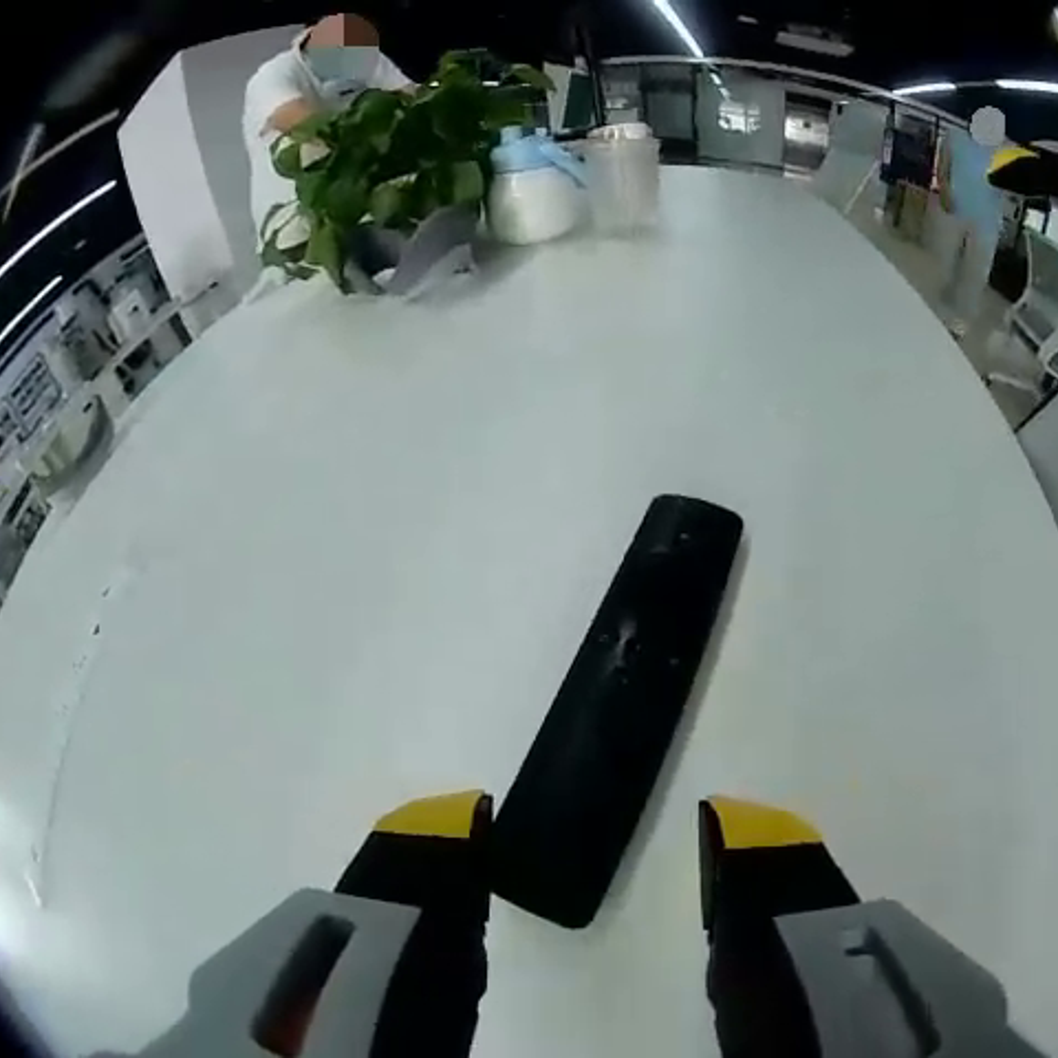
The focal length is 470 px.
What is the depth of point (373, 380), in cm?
28.9
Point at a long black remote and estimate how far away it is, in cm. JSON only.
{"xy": [567, 816], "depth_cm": 11.9}
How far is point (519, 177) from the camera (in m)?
0.365
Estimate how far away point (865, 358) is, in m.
0.263
